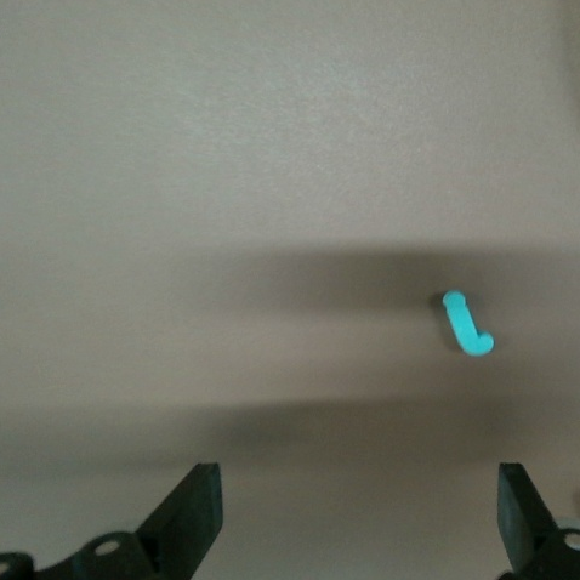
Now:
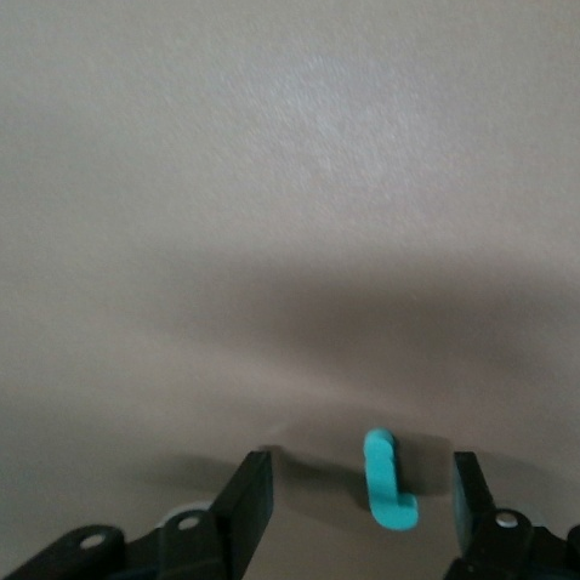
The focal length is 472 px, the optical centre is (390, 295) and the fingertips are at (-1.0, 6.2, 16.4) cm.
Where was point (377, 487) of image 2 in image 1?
[462, 329]
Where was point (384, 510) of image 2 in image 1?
[469, 342]
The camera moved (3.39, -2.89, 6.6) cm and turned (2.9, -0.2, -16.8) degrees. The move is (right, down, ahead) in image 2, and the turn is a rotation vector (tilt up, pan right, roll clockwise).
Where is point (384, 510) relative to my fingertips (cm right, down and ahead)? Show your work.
Match in image 1: (469, 342)
Lens distortion: small
With the camera's turn undone = (469, 342) rotated by (-2.9, 0.2, 16.8) degrees = (451, 387)
Parallax in y = 387 - 510 = -123 px
Pixels from centre = 387 - 295 = 92 px
Depth = (focal length * move down - pixels from centre * move ahead) / parallax = (472 * (-2.89) - 92 * 6.6) / (-123) = (-1364.08 - 607.2) / (-123) = -1971.28 / (-123) = 16.0 cm
Right of the camera = (x - centre x) * depth / focal length = (384 - 390) * 16.0 / 472 = -0.2 cm
Down from the camera = (y - centre y) * depth / focal length = (510 - 295) * 16.0 / 472 = 7.3 cm
From the fingertips = (right, down, depth) - fingertips = (-0.2, 7.3, 16.0) - (-1.0, 6.2, 16.4) = (0.8, 1.1, -0.4) cm
If I closed now, would that point be between the fingertips? maybe
